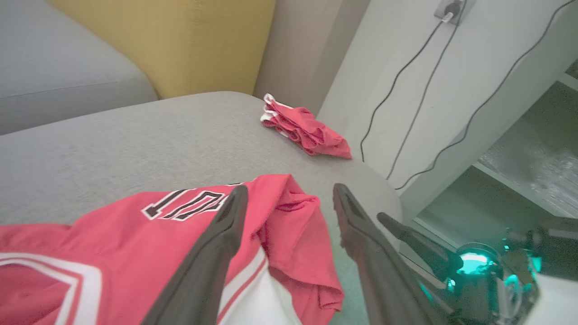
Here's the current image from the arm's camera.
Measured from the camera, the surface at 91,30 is 620 millimeters away.
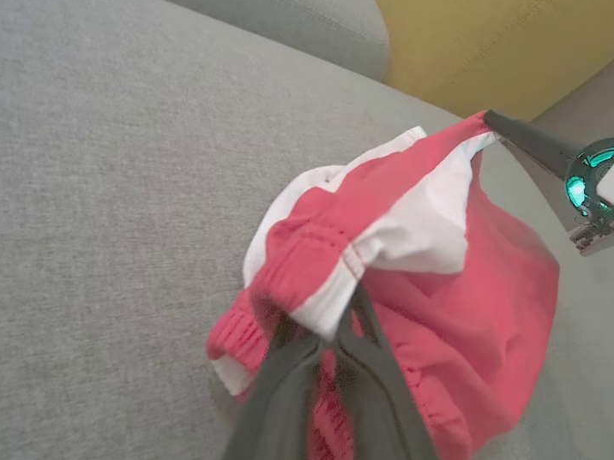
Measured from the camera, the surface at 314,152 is 273 millimeters away.
